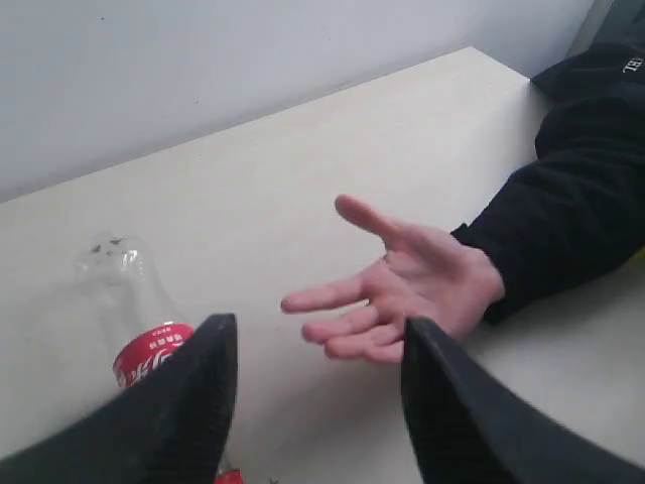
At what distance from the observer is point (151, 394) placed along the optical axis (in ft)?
0.262

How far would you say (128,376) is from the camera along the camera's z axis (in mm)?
350

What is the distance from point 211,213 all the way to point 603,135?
1.397 ft

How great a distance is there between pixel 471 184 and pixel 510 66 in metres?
0.579

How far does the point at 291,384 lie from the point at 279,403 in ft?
0.063

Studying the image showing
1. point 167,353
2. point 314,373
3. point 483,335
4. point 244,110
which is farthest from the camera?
point 244,110

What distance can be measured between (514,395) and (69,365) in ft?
1.332

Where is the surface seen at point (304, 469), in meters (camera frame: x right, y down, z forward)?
(-0.012, 0.185, 0.371)

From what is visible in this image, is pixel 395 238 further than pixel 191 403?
Yes

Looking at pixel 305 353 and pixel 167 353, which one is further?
pixel 305 353

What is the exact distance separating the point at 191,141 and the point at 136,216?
0.460 ft

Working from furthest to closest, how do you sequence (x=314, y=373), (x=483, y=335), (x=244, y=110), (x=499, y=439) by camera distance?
(x=244, y=110) > (x=483, y=335) > (x=314, y=373) > (x=499, y=439)

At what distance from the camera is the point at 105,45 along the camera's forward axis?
0.481 metres

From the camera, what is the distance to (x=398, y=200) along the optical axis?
0.598 meters

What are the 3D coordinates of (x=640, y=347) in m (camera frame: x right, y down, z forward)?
(0.313, 0.125, 0.491)

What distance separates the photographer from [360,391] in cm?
42.0

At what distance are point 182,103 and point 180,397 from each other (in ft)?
1.824

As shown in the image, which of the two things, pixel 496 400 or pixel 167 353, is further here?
pixel 167 353

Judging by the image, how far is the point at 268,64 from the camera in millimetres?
638

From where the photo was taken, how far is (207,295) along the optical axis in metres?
0.466

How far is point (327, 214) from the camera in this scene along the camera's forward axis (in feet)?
1.851

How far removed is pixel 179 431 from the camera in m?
0.081

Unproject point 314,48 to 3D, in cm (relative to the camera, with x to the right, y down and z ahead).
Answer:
(-0.8, -23.2, 67.6)
